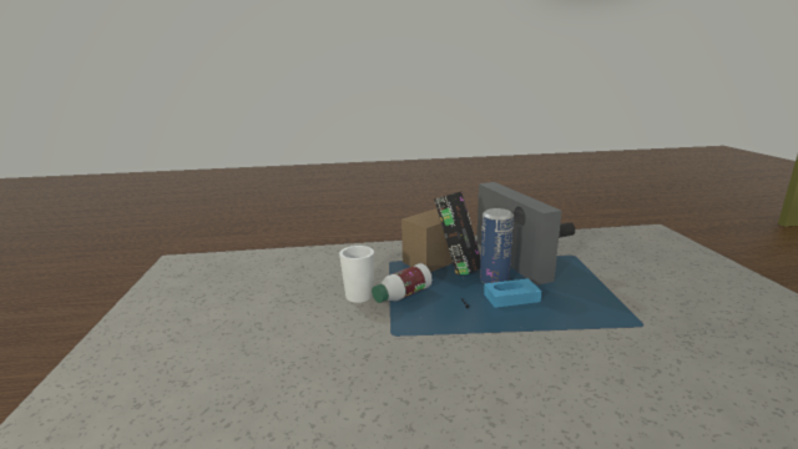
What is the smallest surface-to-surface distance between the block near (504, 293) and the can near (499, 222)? 1.6 cm
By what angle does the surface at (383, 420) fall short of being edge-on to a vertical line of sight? 90°
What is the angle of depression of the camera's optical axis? 20°
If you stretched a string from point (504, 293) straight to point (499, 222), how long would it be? 12.0 cm
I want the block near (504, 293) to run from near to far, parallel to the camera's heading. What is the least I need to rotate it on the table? 79°
